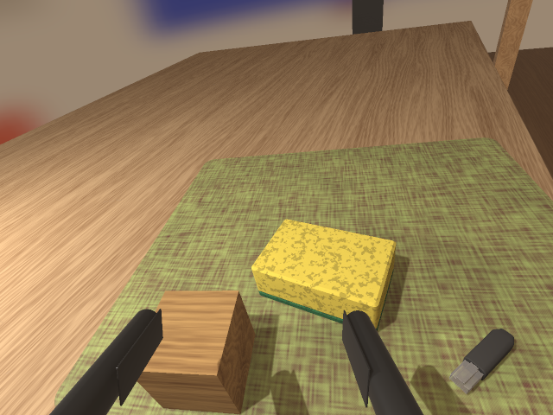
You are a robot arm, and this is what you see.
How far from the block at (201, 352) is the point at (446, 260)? 0.220 metres
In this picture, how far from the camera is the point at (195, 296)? 0.214 metres
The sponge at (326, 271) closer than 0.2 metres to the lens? no
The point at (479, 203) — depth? 0.322 metres
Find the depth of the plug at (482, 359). 0.192 metres
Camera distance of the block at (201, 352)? 0.180 metres
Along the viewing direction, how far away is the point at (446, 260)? 0.271 metres
